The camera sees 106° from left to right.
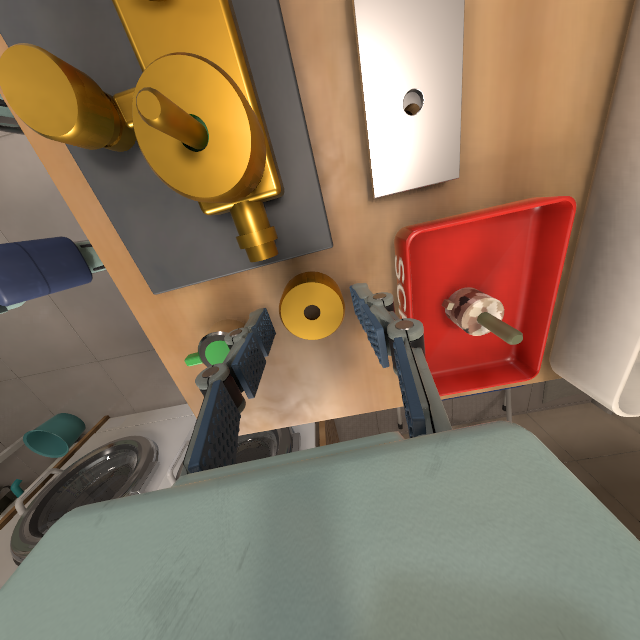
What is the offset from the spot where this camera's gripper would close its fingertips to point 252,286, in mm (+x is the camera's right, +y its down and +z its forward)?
(-50, -29, 29)

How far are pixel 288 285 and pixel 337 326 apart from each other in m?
0.050

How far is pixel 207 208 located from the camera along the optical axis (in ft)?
0.474

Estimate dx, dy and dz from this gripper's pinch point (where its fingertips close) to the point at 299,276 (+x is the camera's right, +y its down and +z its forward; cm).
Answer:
(-1.0, -3.5, 1.7)

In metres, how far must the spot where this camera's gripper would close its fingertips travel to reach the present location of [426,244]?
0.108

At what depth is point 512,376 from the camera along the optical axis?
0.711 feet

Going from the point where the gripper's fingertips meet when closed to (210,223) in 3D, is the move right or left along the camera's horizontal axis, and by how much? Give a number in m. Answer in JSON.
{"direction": "left", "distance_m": 0.072}

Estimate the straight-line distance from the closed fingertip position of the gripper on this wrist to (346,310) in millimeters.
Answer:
51

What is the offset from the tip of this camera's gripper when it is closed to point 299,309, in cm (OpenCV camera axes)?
(-1.0, -0.9, 1.2)

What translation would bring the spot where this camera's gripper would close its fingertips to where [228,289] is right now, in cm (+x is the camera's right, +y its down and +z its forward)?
(-7.1, -2.7, 2.9)

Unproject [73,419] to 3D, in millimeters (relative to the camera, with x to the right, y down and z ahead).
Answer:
(-1400, 565, 1351)

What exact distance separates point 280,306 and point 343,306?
0.048 meters

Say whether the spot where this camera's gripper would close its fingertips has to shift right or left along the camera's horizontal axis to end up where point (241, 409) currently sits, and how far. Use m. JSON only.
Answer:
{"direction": "left", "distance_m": 0.034}

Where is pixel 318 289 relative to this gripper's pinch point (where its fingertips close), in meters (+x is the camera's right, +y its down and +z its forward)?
(0.005, -0.024, 0.005)

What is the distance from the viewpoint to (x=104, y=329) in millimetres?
1144

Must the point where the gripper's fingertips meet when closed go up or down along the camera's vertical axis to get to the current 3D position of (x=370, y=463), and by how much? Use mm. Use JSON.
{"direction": "down", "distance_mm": 24}

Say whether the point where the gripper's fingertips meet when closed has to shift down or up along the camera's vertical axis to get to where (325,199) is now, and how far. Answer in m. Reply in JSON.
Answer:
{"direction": "up", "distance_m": 0.089}

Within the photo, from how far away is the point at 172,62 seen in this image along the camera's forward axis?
0.091m

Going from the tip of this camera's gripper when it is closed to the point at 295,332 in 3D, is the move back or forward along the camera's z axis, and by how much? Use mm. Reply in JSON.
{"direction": "forward", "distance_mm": 20}

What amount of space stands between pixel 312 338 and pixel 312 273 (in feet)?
0.171
